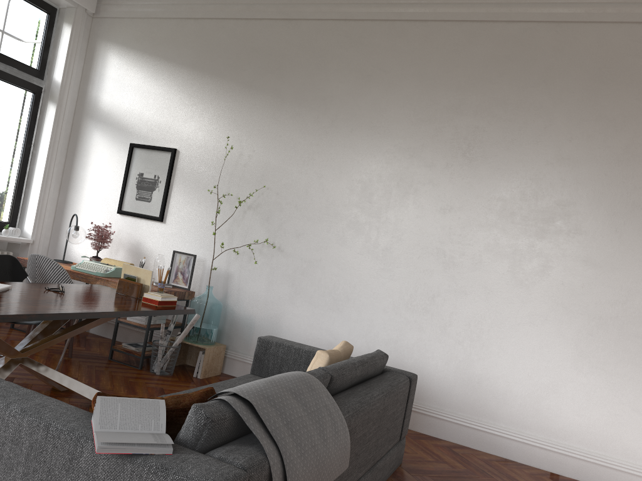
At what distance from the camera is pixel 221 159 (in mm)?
5843

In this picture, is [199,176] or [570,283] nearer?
[570,283]

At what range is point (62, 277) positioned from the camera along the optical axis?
4.94 m

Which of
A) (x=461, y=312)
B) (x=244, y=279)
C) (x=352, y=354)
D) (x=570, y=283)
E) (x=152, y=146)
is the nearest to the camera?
(x=570, y=283)

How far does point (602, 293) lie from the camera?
14.4ft

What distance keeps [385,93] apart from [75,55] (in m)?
3.81

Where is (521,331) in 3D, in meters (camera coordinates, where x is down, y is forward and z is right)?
(0.65, 4.60, 1.66)

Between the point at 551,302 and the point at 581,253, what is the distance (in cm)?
46

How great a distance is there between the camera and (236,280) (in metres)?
5.66

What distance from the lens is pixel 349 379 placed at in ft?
10.1

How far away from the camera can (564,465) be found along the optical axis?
4391 millimetres

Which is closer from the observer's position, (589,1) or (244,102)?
(589,1)

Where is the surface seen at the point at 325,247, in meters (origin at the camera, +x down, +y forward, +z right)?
(-0.05, 5.32, 0.04)

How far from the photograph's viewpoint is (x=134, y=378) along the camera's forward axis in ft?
15.8

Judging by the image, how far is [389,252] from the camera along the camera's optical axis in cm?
508

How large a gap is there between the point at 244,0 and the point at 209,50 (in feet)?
2.10

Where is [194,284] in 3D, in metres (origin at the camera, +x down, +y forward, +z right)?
(0.34, 5.85, -1.34)

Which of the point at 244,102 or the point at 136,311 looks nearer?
the point at 136,311

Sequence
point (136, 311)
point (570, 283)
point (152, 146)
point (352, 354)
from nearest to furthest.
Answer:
point (136, 311)
point (570, 283)
point (352, 354)
point (152, 146)

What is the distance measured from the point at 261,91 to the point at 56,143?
2.62 m

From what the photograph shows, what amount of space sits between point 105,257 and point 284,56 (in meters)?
3.01

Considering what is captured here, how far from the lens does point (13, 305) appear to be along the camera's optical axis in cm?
310

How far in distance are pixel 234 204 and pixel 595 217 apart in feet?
11.0
